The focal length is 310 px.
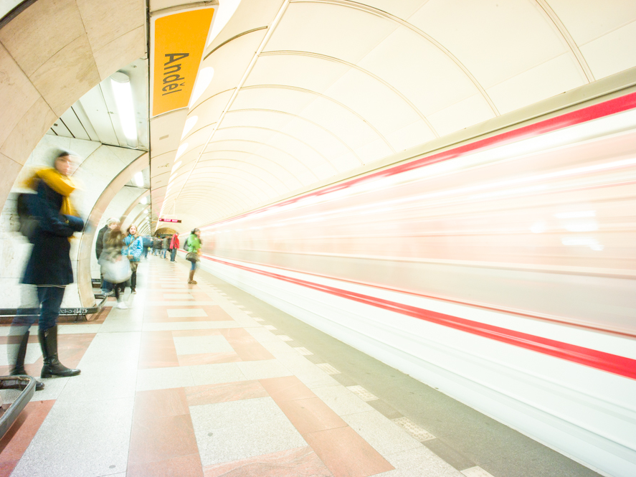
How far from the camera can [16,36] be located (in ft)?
5.25

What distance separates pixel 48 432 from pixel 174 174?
11.7 meters

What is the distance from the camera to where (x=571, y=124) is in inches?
93.7

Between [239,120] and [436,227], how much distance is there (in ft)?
24.4

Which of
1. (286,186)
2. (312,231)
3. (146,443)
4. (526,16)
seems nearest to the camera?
(146,443)

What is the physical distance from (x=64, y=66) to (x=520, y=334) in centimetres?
381

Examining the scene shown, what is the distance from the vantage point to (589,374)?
2.06 m

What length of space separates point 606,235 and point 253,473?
268 centimetres

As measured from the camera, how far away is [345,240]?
5.32 meters

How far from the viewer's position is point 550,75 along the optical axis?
16.7 feet

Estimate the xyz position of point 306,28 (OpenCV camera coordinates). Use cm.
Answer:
(-20, -361, 539)

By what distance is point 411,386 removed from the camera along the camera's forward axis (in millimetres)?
3422

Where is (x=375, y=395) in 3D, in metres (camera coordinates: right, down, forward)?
(0.57, 1.56, 3.15)

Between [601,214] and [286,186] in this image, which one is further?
[286,186]

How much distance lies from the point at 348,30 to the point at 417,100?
6.64 feet

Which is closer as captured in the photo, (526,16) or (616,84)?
(616,84)

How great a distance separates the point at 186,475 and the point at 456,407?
242cm

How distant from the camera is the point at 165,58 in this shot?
3.35 meters

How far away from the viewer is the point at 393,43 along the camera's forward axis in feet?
18.1

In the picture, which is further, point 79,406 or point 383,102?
point 383,102

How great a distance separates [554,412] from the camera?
2.25 metres

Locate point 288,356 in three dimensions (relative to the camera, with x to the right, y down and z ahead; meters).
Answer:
(-0.39, 1.53, 4.07)

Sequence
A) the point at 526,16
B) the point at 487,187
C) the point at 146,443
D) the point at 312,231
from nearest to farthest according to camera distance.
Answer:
the point at 146,443
the point at 487,187
the point at 526,16
the point at 312,231
